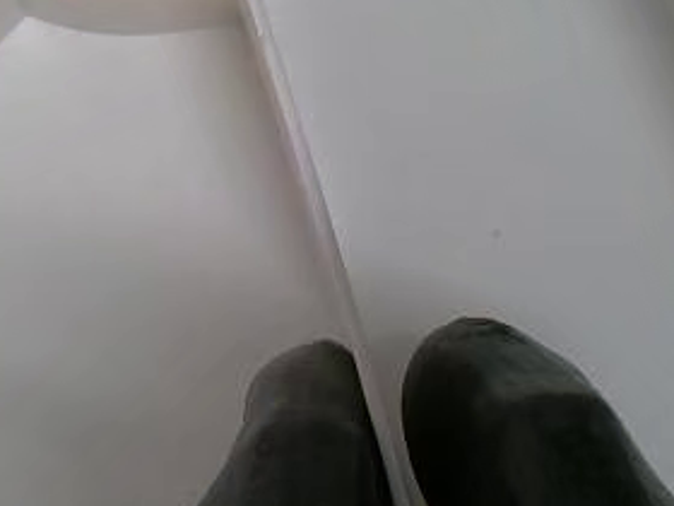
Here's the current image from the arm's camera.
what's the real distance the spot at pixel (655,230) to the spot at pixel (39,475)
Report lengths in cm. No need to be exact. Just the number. 8
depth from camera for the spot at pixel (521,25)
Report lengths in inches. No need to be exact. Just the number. 5
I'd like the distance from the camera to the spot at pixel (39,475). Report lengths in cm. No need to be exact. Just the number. 11
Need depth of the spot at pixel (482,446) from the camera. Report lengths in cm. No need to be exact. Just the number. 7
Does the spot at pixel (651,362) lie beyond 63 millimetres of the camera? yes
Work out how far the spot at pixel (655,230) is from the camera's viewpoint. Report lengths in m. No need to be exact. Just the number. 0.12
